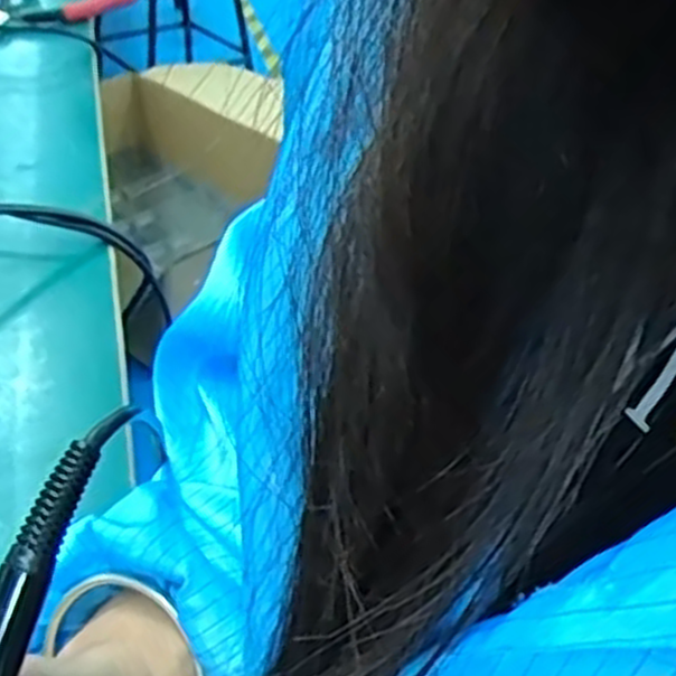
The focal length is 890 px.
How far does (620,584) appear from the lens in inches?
5.86

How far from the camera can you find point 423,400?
0.519 feet

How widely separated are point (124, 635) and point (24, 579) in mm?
76

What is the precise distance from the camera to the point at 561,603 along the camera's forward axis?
0.510 feet

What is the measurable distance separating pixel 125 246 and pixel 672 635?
0.478m

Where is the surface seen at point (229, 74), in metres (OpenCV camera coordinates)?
(-0.322, -0.773, 2.637)

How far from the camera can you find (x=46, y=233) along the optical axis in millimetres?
527

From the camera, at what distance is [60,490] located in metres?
0.210

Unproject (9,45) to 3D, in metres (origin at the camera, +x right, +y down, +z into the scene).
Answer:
(-0.311, -0.277, 0.826)

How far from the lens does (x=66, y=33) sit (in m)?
0.848

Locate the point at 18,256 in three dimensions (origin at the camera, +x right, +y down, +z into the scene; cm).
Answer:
(-19.3, -4.9, 52.2)

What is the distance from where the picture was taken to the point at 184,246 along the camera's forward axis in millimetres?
2090

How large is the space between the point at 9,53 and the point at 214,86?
6.011 feet

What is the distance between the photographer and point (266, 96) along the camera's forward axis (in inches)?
107.62

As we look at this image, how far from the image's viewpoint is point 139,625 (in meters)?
0.268
